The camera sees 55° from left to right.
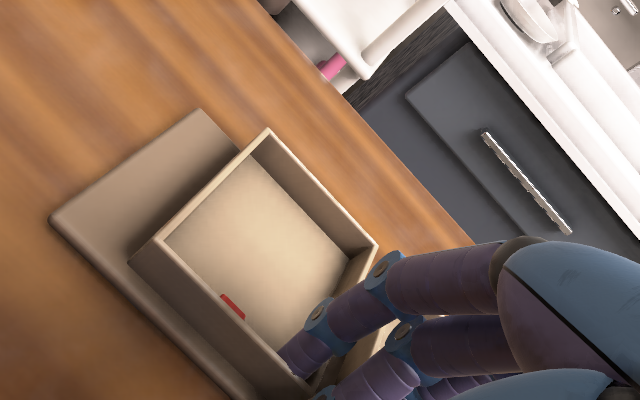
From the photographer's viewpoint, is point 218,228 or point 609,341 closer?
point 609,341

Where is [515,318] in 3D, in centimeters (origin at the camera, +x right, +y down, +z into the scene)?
(3.5, 2.1, 11.1)

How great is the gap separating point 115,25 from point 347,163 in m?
0.142

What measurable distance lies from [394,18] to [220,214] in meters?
0.830

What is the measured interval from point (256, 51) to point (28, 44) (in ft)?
0.451

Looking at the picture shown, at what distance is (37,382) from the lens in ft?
0.550

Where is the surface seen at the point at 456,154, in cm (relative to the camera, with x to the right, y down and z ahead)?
(26.3, -8.8, 117.9)

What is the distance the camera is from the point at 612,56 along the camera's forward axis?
139.2cm

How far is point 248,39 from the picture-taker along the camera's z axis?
34.4cm

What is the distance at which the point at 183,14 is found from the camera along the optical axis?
1.023ft

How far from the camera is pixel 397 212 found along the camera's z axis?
35.7 centimetres

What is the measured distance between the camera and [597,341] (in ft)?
0.296

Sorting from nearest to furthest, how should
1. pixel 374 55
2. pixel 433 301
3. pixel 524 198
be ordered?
pixel 433 301 → pixel 374 55 → pixel 524 198

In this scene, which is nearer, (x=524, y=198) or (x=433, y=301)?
(x=433, y=301)

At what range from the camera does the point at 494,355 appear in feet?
0.512

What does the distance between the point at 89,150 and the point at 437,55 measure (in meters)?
0.977

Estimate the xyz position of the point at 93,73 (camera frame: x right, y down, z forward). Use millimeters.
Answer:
(-91, -51, 245)

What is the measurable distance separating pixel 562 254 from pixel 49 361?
0.458 feet

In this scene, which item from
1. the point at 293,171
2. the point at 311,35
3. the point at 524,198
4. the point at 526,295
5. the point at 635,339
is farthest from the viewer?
the point at 311,35

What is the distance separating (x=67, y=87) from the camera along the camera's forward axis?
9.12 inches

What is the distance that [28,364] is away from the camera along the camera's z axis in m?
0.169

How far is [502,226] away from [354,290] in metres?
1.111

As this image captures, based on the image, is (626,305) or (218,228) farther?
(218,228)
